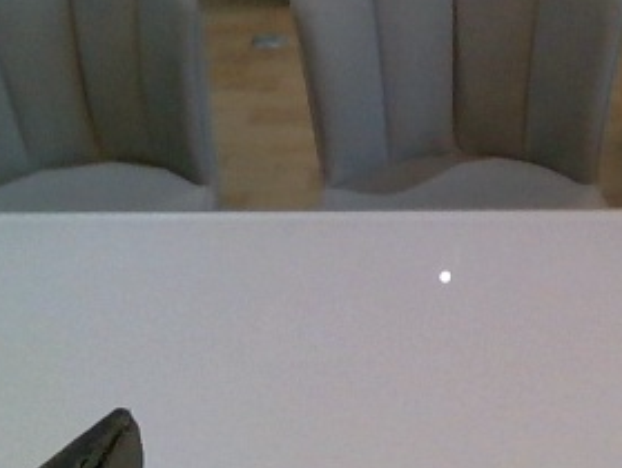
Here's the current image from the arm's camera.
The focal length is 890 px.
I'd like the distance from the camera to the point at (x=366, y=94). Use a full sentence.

Measured from the camera, the point at (x=366, y=94) is 132.3 centimetres away.

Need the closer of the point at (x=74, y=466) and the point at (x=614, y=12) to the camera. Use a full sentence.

Between the point at (x=614, y=12) and the point at (x=74, y=466), the nearer to the camera turns out to be the point at (x=74, y=466).

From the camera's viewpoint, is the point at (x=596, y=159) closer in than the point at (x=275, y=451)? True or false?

false

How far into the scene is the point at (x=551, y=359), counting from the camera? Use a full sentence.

The depth at the point at (x=551, y=359) is 64.8 centimetres.

